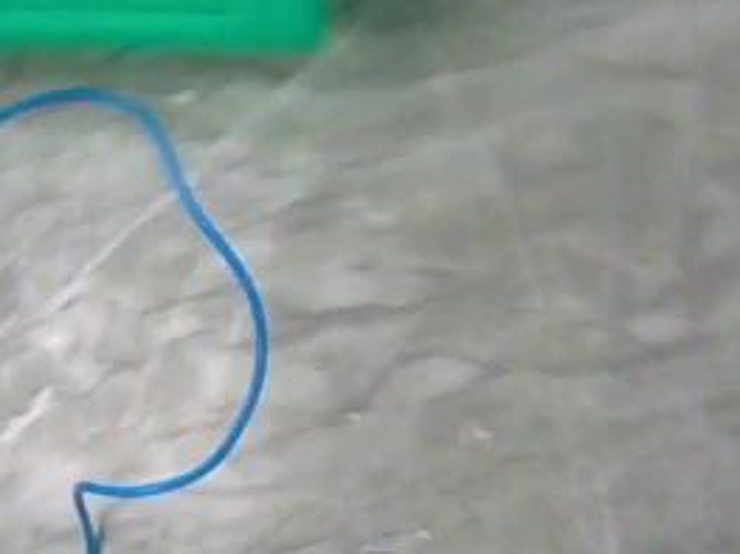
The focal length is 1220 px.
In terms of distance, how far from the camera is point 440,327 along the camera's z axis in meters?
0.237

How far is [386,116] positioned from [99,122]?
0.194ft

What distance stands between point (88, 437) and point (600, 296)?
0.102m

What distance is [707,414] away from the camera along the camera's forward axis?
0.228m

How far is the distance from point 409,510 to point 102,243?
82 millimetres

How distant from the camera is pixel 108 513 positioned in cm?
24.1

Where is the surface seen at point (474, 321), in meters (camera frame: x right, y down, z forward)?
(0.018, 0.009, 0.236)

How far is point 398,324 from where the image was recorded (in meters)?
0.238

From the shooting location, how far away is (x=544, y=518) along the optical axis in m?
0.229

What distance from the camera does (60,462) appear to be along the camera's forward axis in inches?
9.60

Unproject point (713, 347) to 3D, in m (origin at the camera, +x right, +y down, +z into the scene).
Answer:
(0.059, 0.013, 0.230)

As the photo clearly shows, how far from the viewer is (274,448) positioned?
238 mm

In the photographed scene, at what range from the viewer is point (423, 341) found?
237mm

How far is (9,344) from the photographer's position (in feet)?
0.818

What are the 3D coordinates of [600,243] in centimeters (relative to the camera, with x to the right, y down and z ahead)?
(4.0, -0.5, 23.5)

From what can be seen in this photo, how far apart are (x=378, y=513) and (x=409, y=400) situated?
0.022 m
